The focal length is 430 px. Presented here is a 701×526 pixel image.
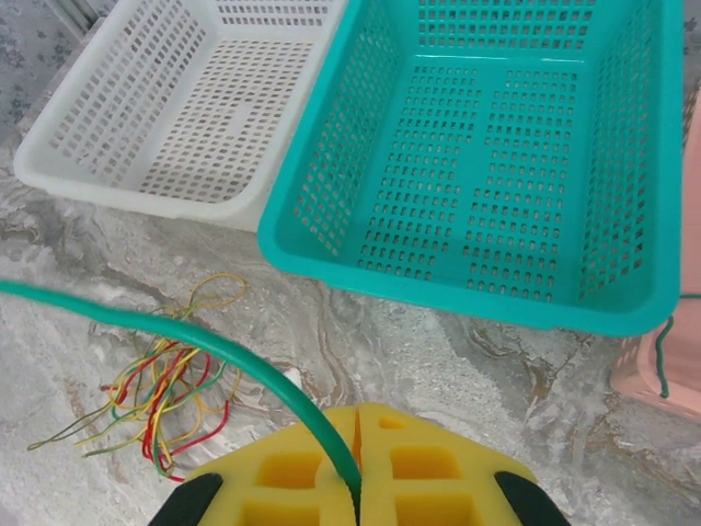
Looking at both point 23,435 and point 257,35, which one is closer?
point 23,435

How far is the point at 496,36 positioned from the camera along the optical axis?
0.438 m

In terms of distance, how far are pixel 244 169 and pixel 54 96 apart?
0.194 meters

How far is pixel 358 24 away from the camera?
38.5 cm

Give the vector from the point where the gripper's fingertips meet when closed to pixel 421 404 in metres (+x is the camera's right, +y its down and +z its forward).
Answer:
(0.053, 0.076, 0.242)

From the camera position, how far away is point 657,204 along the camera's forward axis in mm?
256

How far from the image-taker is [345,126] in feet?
1.244

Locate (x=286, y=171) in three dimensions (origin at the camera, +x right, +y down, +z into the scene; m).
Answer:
(-0.049, -0.069, 0.322)

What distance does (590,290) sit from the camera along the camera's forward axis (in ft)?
1.031

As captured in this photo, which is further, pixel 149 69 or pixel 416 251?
pixel 149 69

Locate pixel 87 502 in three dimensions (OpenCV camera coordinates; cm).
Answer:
(-22.3, 20.1, 35.6)

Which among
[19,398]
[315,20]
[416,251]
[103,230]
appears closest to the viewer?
[416,251]

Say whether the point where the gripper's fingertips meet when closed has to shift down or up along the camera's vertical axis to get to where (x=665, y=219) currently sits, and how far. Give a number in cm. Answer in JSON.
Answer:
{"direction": "up", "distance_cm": 6.1}

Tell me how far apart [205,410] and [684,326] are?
0.387m

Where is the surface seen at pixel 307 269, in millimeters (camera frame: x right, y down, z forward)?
(-30, 4, 286)

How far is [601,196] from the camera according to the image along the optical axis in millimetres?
334

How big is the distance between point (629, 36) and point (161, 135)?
488mm

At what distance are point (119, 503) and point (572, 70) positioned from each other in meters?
0.579

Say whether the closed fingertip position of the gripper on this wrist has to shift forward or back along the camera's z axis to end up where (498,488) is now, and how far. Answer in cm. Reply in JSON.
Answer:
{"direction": "back", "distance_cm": 3.4}

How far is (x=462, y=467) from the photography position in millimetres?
65

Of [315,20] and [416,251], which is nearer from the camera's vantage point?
[416,251]

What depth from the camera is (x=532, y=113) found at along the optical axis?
420mm

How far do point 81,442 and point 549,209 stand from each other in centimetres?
46.5

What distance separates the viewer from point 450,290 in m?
0.259

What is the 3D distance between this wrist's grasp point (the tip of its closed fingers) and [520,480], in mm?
40

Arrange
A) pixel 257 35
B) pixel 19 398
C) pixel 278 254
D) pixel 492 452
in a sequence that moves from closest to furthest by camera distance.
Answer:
pixel 492 452, pixel 278 254, pixel 19 398, pixel 257 35

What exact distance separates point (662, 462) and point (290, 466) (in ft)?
1.069
